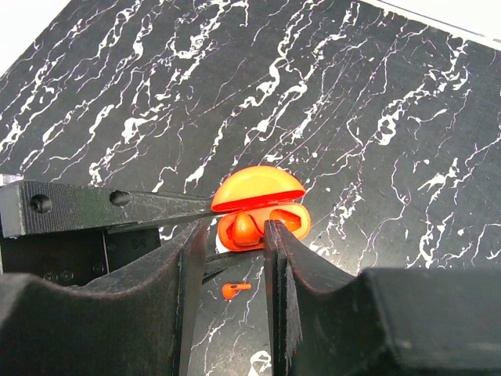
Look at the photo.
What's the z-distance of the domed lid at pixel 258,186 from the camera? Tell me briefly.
Roughly 146 millimetres from the viewpoint.
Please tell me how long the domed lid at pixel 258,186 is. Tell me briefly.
Around 40 millimetres, longest side.
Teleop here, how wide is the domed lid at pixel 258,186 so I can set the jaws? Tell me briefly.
Probably around 20 millimetres.
